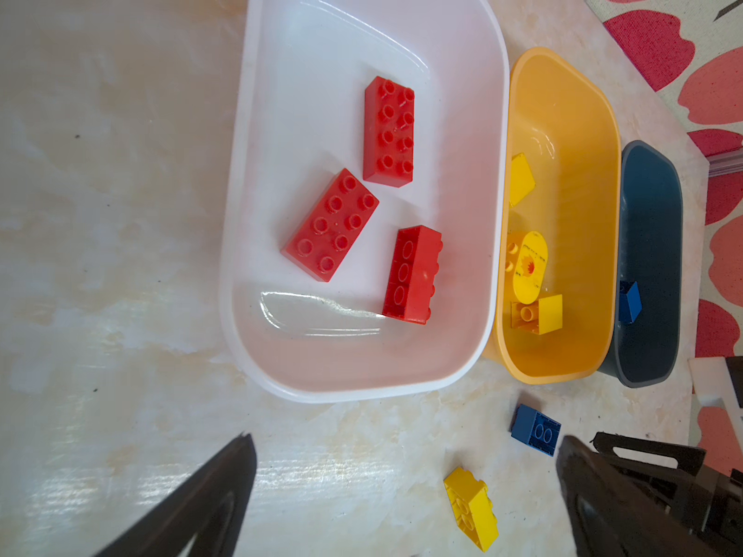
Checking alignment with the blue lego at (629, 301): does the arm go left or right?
Right
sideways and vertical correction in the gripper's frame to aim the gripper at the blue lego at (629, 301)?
280 mm to the right / 113 mm down
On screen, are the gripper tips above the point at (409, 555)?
Yes
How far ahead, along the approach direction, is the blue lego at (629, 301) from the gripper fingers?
~264 mm
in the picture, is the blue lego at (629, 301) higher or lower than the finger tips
Higher
